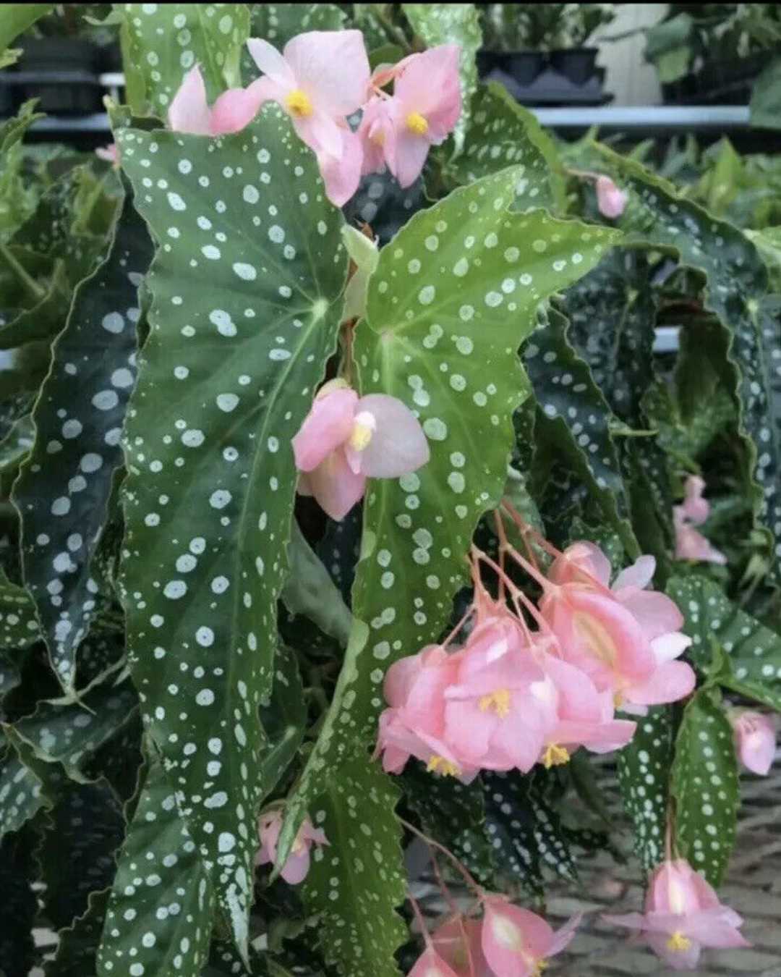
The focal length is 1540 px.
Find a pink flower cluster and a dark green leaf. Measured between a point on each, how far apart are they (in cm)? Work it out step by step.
Pink flower cluster: pixel (538, 671), depth ≈ 35.3 cm
Dark green leaf: pixel (706, 787), depth ≈ 46.8 cm
Gap across the image ≈ 7.9 cm
Depth gap = 46.8 - 35.3 = 11.5 cm
Distance = √(gap across the image² + depth gap²) = √(7.9² + 11.5²) = 14.0 cm
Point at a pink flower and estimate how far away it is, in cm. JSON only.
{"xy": [319, 97], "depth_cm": 38.2}
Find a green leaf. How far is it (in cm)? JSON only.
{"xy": [218, 457], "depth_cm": 35.4}
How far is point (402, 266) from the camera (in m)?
0.363
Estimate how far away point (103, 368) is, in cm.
40.0
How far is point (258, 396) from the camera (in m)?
0.357
